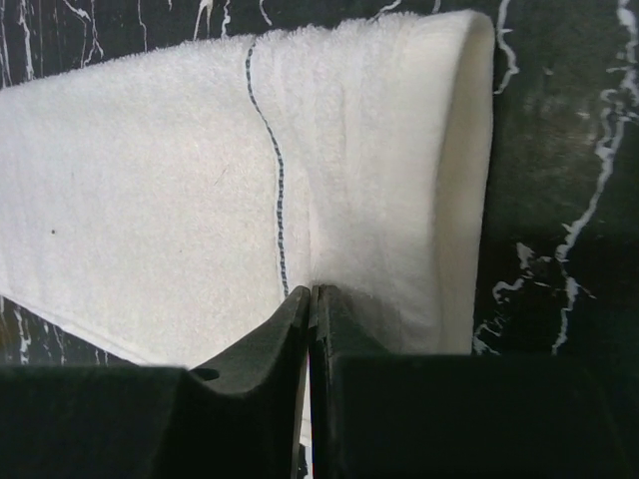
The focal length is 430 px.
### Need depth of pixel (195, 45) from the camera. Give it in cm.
16.9 centimetres.

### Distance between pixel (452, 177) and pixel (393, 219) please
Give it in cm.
1.9 centimetres.

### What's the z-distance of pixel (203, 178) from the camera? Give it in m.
0.176 metres.

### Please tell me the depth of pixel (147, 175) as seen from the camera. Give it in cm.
20.1 centimetres.

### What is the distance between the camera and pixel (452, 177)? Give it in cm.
11.3 centimetres.

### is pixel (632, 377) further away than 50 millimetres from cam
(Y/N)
Y.

